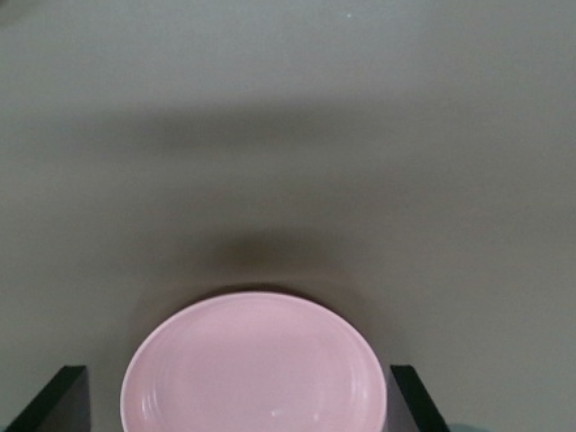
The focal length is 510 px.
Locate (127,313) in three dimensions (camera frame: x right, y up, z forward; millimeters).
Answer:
(-120, -73, 379)

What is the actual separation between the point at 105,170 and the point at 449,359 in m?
0.30

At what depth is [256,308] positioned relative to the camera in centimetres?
37.9

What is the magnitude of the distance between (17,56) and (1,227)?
0.393 feet

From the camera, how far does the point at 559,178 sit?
365mm

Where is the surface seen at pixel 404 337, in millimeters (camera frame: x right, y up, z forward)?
(90, -94, 402)

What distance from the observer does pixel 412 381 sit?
140 millimetres

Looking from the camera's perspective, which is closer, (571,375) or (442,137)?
(442,137)

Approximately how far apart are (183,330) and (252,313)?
0.174ft

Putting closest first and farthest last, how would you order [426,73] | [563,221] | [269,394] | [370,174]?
[426,73] < [370,174] < [563,221] < [269,394]

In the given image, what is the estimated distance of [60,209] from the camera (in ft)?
1.14

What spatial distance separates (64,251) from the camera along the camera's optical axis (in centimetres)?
35.8

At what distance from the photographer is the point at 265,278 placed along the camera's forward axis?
0.38m

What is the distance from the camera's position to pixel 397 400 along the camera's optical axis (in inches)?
5.48

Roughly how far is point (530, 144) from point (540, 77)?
0.05m

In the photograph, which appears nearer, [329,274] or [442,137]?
[442,137]

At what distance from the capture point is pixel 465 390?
424 millimetres

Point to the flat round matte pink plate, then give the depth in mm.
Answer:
[252,392], 407 mm
